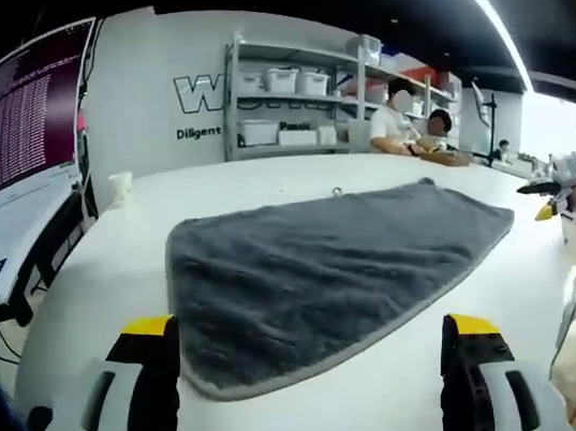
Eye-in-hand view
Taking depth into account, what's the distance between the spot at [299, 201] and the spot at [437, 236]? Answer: roughly 11.2 in
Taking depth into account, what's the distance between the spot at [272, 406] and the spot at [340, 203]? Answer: roughly 15.6 in
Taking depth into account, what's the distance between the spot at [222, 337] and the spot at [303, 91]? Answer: roughly 97.2 in
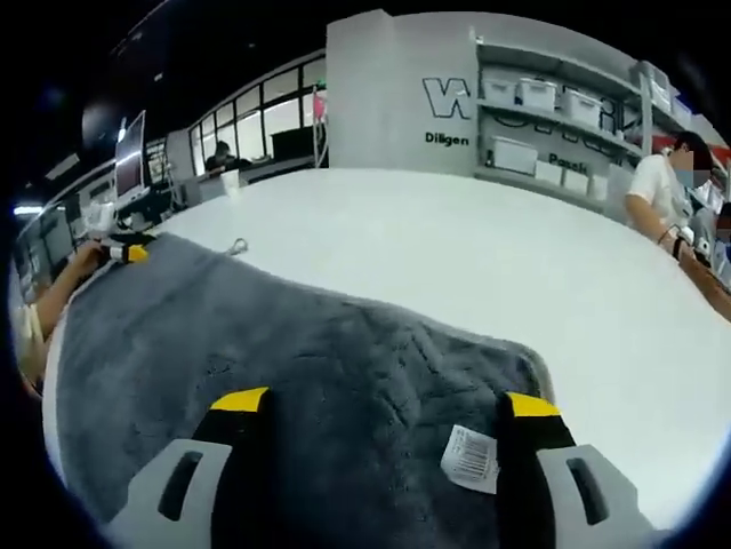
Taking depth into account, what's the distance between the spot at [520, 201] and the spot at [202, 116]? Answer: roughly 270.3 in
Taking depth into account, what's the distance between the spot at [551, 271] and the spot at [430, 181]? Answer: roughly 20.5 in
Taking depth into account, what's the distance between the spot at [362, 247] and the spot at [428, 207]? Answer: roughly 7.9 in
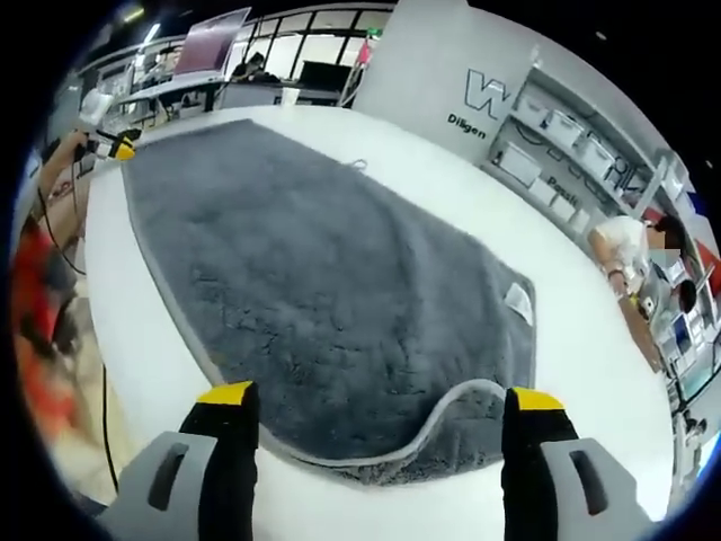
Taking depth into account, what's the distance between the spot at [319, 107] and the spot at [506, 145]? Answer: roughly 71.5 in
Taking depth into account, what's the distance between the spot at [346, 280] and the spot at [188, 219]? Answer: roughly 6.8 in
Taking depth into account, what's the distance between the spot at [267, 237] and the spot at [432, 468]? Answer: roughly 8.7 in
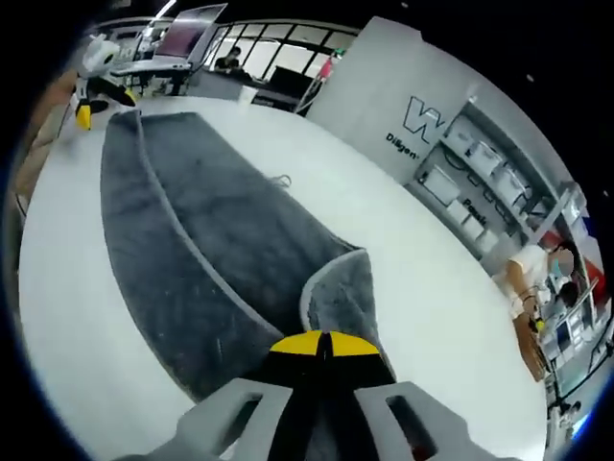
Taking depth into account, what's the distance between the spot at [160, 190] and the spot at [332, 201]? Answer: roughly 11.6 in
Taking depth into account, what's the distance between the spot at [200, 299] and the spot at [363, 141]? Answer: roughly 109.6 in
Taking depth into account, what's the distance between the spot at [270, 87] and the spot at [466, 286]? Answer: roughly 116.9 in
